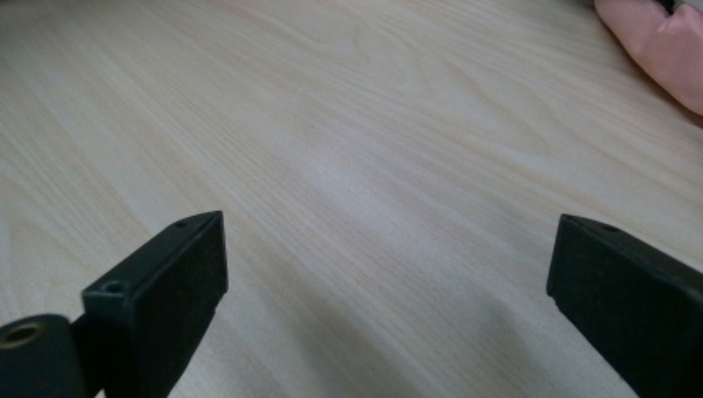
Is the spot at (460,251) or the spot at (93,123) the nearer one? the spot at (460,251)
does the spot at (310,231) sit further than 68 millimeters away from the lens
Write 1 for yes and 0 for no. 1
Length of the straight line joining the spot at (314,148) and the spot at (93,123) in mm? 116 millimeters
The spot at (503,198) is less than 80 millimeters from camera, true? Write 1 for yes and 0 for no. 0
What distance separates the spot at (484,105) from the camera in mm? 162 millimeters
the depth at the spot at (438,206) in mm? 138 millimeters
